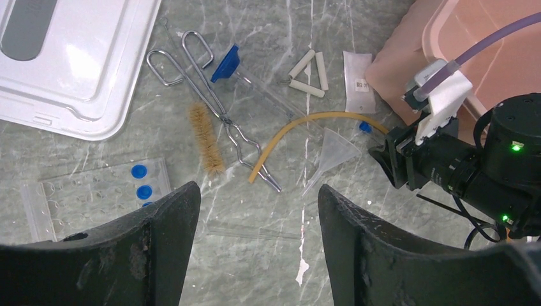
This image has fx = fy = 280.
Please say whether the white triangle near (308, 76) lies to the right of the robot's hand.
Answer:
yes
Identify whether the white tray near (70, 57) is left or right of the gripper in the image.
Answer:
left
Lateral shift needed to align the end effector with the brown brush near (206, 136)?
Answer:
left by 2.8 inches
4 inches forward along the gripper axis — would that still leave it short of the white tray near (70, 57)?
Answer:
yes
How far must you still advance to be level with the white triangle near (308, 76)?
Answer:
10.5 inches
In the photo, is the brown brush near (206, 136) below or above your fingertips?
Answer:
above
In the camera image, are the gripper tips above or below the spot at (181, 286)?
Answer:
above
